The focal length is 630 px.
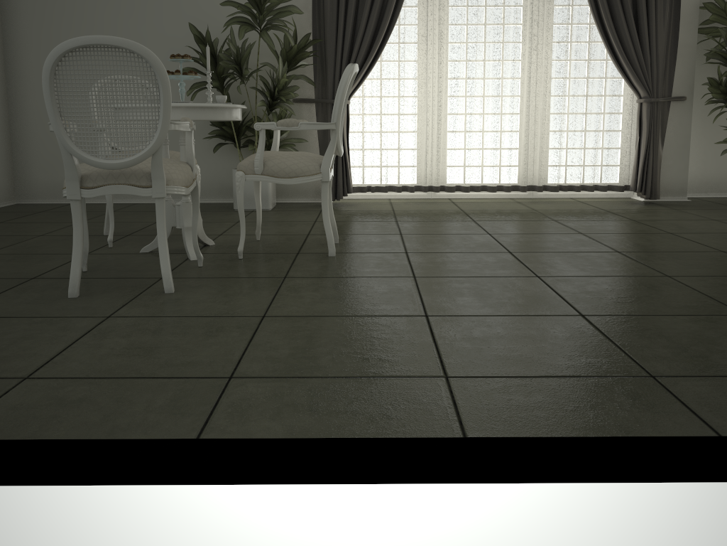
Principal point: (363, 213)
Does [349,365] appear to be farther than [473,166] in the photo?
No

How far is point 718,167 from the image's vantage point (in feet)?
20.4

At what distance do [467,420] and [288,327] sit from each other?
89 cm

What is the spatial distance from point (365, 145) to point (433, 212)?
1.06m

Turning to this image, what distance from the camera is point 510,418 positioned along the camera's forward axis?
1529mm

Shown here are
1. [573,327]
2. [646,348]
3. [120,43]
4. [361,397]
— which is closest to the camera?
[361,397]

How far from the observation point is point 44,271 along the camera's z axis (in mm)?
3119

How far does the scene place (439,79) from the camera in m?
5.73

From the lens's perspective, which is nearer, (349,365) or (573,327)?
(349,365)

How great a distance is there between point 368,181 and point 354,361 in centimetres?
411

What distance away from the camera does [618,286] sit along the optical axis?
2.79 meters

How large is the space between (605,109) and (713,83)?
3.17ft

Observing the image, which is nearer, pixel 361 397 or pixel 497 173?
pixel 361 397

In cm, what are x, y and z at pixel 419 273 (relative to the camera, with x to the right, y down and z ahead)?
(27, 29, 305)

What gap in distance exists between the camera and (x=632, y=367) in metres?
1.85

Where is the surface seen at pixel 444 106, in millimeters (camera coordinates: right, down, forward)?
(751, -999, 5841)

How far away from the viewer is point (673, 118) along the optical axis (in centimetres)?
586

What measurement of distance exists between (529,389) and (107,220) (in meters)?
3.30

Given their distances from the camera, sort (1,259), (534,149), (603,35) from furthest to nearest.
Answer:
1. (534,149)
2. (603,35)
3. (1,259)

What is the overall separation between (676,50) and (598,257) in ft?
10.3

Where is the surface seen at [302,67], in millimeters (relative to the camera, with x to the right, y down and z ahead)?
(-545, -1313, 5624)

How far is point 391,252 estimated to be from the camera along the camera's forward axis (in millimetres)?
3574

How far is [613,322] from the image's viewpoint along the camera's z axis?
2274 mm
